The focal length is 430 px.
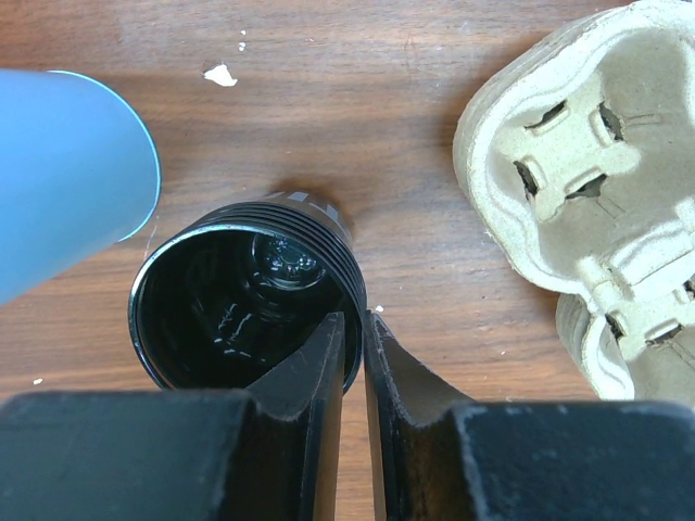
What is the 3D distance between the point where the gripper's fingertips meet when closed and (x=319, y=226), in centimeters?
3.9

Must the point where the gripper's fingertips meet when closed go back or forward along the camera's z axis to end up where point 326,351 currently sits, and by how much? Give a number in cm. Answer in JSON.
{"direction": "back", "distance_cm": 4.5}

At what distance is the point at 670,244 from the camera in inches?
7.37

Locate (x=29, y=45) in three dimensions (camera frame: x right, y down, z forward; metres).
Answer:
(-0.186, -0.127, 0.241)

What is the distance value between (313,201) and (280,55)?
0.273ft

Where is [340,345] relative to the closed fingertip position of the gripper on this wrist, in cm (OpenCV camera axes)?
(-0.3, 0.4, -2.9)

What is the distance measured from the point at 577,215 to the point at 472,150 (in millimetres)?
81

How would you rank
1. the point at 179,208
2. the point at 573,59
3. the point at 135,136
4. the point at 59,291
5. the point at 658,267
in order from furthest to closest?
1. the point at 59,291
2. the point at 179,208
3. the point at 135,136
4. the point at 658,267
5. the point at 573,59

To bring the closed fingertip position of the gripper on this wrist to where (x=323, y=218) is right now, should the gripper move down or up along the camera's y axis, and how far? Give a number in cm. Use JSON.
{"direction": "up", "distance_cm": 3.8}

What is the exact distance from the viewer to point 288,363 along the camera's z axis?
0.319 ft

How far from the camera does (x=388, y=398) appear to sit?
3.02 inches

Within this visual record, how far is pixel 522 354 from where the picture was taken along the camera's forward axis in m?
0.30

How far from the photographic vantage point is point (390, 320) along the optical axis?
0.29 m

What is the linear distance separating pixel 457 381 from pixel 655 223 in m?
0.17

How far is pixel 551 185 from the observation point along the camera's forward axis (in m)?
0.22

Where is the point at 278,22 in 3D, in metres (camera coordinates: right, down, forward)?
(-0.042, -0.133, 0.229)

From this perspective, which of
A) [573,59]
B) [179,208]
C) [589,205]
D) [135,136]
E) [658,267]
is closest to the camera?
[573,59]

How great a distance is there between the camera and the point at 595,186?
22.2 cm

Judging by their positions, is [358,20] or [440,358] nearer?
[358,20]

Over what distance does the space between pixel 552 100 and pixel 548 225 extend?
77 millimetres

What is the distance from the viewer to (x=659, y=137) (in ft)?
0.62

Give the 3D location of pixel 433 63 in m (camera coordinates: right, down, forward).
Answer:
(0.043, -0.112, 0.233)

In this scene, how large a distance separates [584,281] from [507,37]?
13.5 cm

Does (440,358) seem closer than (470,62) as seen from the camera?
No

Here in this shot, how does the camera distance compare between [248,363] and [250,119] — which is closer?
[248,363]

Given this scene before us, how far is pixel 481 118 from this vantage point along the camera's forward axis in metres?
0.17

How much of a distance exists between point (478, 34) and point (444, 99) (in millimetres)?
36
